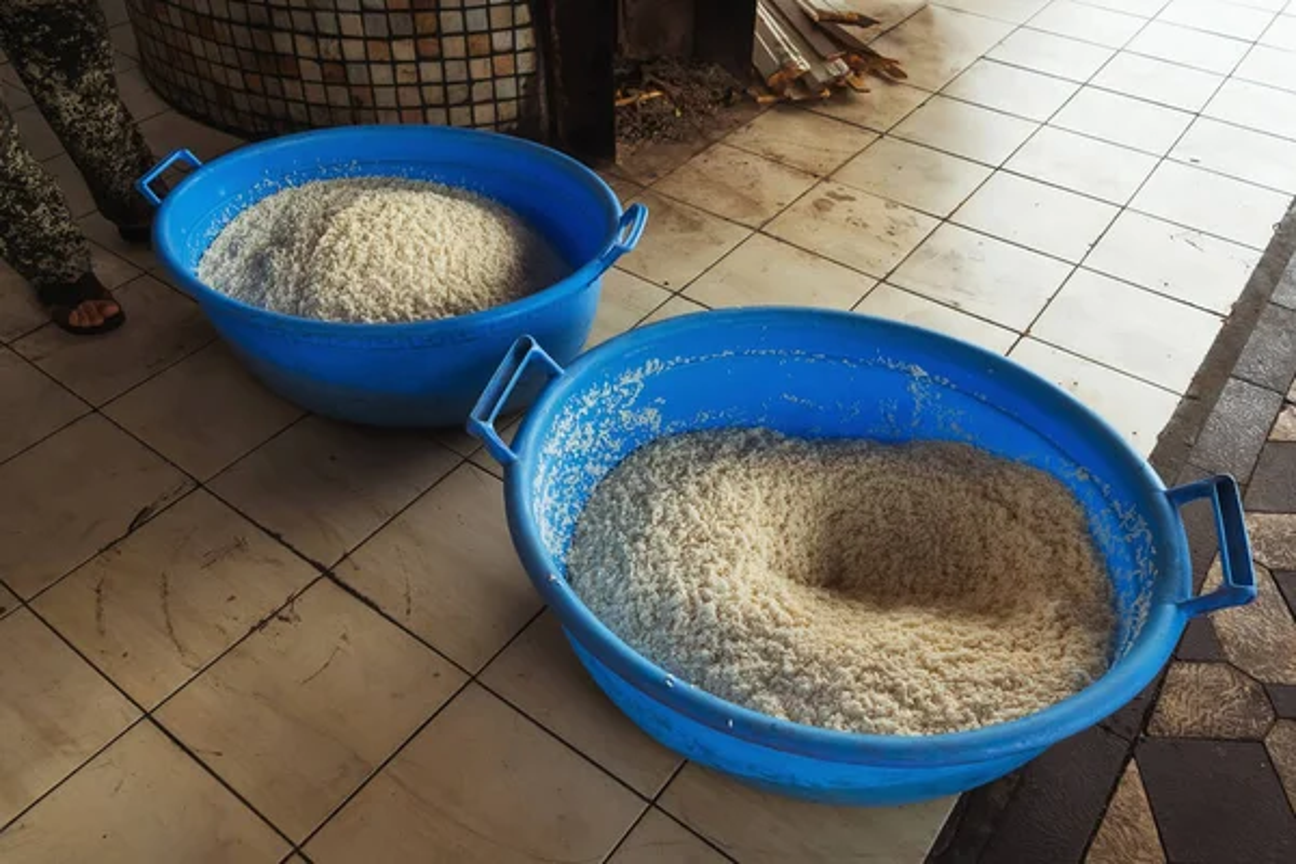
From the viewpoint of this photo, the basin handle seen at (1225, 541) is 131.8 cm away.
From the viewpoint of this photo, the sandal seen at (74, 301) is 193.5 cm away.
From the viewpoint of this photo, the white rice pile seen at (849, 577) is 154.2 cm away.
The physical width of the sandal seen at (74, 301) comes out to 8.4 cm.
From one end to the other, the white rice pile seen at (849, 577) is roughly 56.1 cm.
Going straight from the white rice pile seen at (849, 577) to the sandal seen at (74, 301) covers 111.0 cm.
